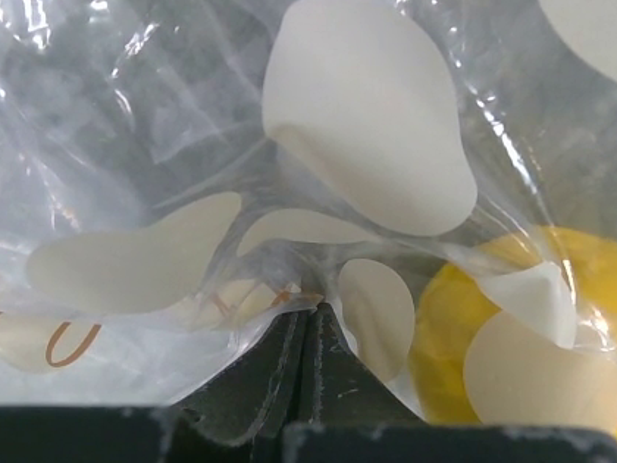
### Guess how far the point at 118,379 is from the lens.
about 162 mm

### Judging by depth only, is the point at 365,5 nearer to the viewer than the point at 34,431?
nope

### The point at 319,312 or the point at 33,343, which one's closer?
the point at 319,312

### please estimate depth for the point at 307,6
about 110 mm

### What's the depth of the point at 293,249 in this frame?
about 143 mm

